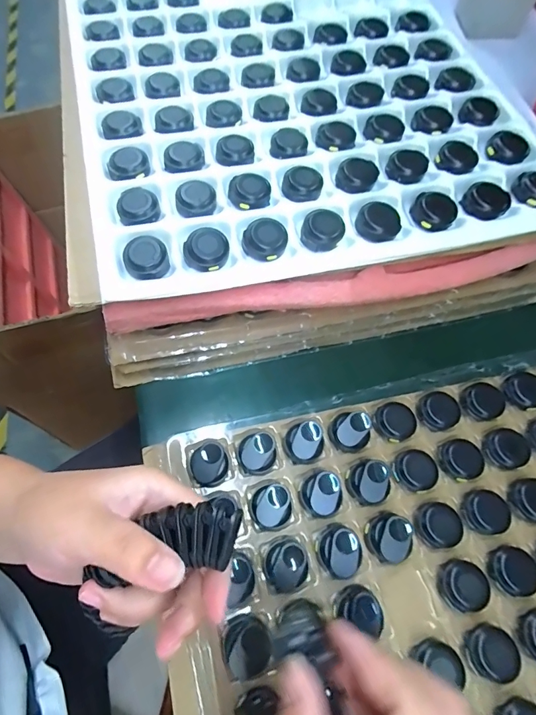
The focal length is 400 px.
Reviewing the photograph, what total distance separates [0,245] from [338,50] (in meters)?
0.533

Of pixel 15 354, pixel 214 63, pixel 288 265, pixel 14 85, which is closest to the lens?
pixel 288 265

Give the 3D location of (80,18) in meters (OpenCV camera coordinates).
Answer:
(-0.174, -0.311, 0.345)

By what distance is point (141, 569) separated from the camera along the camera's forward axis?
162 mm

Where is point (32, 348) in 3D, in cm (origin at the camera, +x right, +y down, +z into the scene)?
(-32.2, -1.2, 50.6)

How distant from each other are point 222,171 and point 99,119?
109 mm

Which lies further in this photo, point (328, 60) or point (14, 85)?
point (14, 85)

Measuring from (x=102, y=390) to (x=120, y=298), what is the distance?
18.83 inches

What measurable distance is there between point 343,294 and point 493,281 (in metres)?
0.138

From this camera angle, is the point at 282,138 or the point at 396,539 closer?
the point at 396,539

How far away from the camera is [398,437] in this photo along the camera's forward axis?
318 millimetres

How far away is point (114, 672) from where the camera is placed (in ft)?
1.475

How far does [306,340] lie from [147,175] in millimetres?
178

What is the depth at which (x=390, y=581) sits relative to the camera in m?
0.277

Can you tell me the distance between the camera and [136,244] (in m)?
0.258

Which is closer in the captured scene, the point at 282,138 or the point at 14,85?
the point at 282,138

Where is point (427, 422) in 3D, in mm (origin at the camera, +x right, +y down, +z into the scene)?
(117, 49, 323)

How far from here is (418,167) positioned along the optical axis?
0.321m

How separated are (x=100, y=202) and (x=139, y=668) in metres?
0.509

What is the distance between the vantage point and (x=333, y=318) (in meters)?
0.320

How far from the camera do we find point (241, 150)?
305mm

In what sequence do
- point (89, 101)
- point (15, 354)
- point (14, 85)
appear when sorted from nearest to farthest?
point (89, 101), point (15, 354), point (14, 85)

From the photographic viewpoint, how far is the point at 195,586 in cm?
19.8
